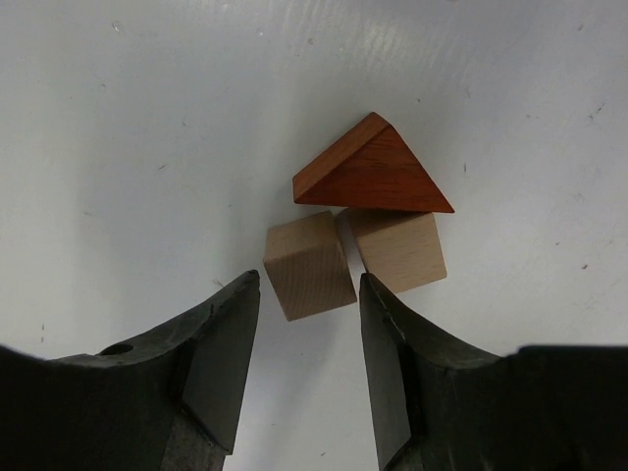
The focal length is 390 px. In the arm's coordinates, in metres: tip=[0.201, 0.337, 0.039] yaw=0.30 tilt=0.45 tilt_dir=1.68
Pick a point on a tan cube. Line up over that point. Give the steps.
Tan cube: at (306, 265)
Spot straight below the gripper: (308, 281)
Error right in the image: about -0.001 m
Error up in the image: about 0.009 m
Image right, in the arm's axes = (cos(yaw), sin(yaw)) = (cos(0.30), sin(0.30)) = (0.955, 0.296)
Image up, in the arm's axes = (-sin(yaw), cos(yaw)) = (-0.296, 0.955)
Move = error right * image right + error up * image up = -0.001 * (0.955, 0.296) + 0.009 * (-0.296, 0.955) = (-0.004, 0.008) m
New position = tip + move = (0.201, 0.337) + (-0.004, 0.008) = (0.197, 0.345) m
Distance to move = sqrt((-0.004)^2 + 0.008^2) = 0.009 m
Lined up before moving (within 0.02 m)? 0.009 < 0.02, so yes
